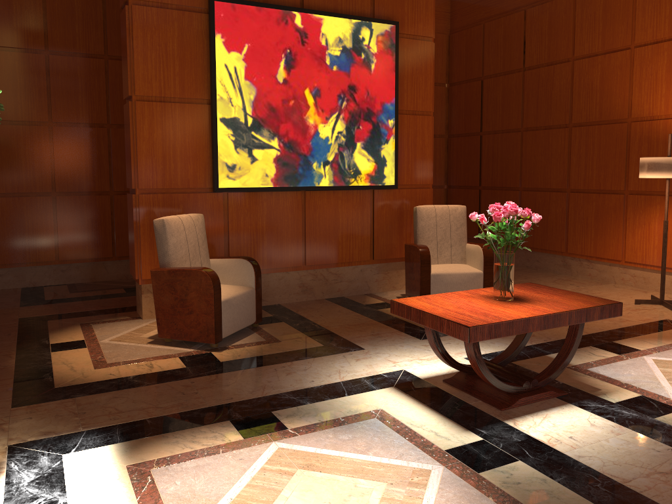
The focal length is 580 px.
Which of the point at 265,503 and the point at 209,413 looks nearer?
the point at 265,503

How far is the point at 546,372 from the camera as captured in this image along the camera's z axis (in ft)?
11.3

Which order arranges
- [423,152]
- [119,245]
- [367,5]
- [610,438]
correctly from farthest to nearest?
1. [119,245]
2. [423,152]
3. [367,5]
4. [610,438]

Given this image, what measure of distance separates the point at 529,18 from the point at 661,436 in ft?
20.3

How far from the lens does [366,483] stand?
2452 millimetres

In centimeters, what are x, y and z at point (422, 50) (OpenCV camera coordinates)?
(94, -194, 630)

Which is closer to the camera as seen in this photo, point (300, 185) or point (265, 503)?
point (265, 503)

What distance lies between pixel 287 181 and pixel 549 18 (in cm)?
425

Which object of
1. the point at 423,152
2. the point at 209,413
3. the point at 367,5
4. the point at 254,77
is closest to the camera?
the point at 209,413

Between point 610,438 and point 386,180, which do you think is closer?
point 610,438

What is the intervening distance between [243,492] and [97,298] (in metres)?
4.27

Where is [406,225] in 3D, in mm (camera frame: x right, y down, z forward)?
(776, -36, 6394)

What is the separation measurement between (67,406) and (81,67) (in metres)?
4.73

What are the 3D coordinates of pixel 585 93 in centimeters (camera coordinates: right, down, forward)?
(298, -162, 696)

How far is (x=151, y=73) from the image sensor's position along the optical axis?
5026 millimetres

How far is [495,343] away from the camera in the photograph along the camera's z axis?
4442 millimetres

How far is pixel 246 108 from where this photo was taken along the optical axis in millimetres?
5379

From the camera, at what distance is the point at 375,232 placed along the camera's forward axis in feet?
20.4

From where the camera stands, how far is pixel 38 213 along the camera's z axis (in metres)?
6.66

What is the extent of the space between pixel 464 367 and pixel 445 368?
1.06 ft

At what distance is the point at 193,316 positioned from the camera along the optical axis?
4.34 m

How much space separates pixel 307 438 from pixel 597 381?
193 centimetres

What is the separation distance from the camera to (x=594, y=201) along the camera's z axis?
692 cm
